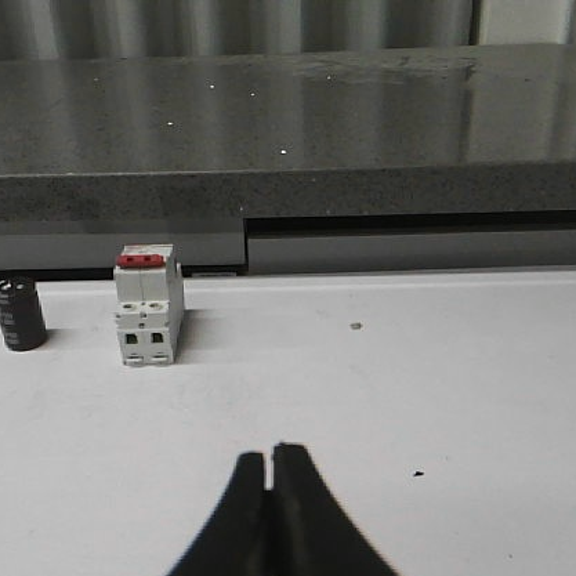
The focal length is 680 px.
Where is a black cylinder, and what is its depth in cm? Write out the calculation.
Pixel: (14, 296)
Opposite edges: (10, 279), (29, 348)
Apparent size = sqrt((29 - 10)^2 + (348 - 279)^2) = 72 px
Actual size ≈ 5.1 cm
Distance = focal length * actual size / apparent size = 680 * 5.1 / 72 = 48.2 cm
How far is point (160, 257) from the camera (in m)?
0.456
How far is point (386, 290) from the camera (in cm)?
55.6
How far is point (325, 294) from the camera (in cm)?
55.4
